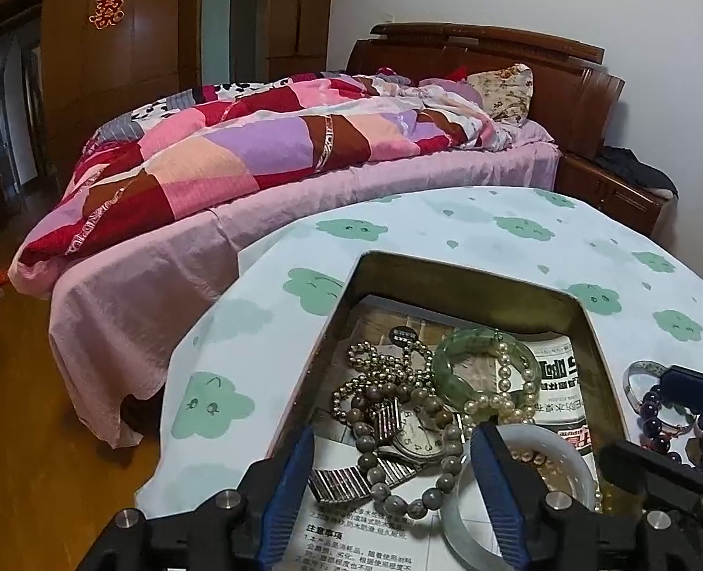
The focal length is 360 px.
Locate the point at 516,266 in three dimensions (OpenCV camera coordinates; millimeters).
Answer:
(148, -20, 301)

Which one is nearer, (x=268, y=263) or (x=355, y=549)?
(x=355, y=549)

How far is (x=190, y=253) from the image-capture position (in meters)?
0.68

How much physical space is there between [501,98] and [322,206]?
3.997 ft

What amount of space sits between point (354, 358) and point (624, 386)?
0.617 feet

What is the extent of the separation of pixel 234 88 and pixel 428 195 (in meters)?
1.90

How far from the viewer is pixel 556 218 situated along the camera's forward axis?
382 mm

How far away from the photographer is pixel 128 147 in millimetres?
966

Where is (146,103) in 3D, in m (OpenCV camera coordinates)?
(-1.699, -1.545, 2.340)

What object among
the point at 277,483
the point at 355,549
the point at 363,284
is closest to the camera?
the point at 277,483

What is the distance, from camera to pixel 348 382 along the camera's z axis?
187mm

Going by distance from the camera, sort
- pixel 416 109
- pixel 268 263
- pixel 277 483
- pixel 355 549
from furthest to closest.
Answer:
pixel 416 109 > pixel 268 263 > pixel 355 549 > pixel 277 483

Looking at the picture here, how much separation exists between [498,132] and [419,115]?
1.045 ft

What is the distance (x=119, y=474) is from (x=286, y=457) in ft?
3.05

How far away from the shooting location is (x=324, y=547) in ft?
0.37

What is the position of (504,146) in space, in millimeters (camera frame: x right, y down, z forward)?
(581, -568, 1259)

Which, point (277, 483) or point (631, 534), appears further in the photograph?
point (277, 483)

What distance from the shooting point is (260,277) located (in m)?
0.27

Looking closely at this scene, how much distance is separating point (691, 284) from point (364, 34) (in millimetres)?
3157

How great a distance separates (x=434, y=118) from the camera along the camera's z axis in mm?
1191

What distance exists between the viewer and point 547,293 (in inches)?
8.04

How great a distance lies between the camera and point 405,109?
46.24 inches

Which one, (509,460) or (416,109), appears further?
(416,109)
